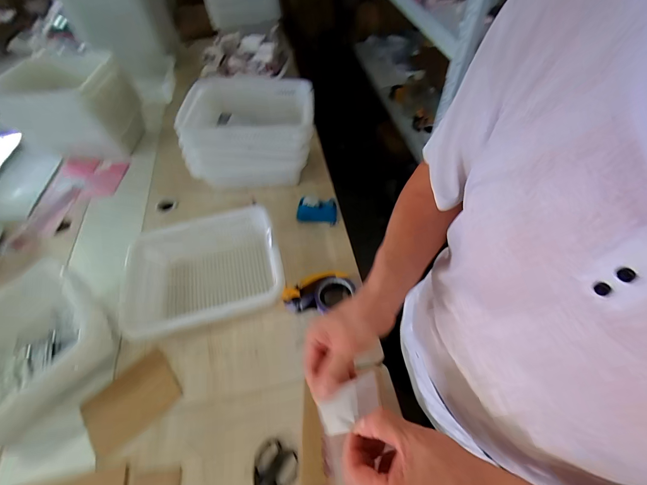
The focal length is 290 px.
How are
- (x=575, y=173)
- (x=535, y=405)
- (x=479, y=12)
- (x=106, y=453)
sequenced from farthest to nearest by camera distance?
(x=479, y=12), (x=106, y=453), (x=535, y=405), (x=575, y=173)

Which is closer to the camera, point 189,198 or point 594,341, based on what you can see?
point 594,341

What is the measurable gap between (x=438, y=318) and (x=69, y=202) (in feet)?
3.908

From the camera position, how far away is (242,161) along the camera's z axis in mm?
809

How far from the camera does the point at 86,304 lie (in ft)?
2.324

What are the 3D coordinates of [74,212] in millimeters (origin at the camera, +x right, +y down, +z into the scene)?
(-819, -98, 968)

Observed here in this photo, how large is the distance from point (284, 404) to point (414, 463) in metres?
0.399

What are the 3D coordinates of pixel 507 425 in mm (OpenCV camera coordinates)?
(178, 177, 285)

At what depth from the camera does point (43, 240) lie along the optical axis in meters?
0.948

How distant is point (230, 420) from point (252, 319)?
205mm

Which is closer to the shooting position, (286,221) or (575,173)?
(575,173)

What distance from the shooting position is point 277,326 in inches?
27.55

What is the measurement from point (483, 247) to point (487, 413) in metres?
0.181

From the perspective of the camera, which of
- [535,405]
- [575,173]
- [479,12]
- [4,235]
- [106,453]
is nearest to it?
[575,173]

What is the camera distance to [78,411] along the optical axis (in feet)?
2.065

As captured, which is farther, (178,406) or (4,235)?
(4,235)

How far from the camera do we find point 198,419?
0.604 meters

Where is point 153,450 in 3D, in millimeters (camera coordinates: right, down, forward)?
(-332, 407, 576)

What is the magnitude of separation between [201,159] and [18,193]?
0.903m

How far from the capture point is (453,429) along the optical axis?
1.367ft

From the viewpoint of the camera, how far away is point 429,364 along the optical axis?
15.33 inches

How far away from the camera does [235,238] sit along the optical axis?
0.768m

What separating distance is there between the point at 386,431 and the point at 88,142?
1.274m
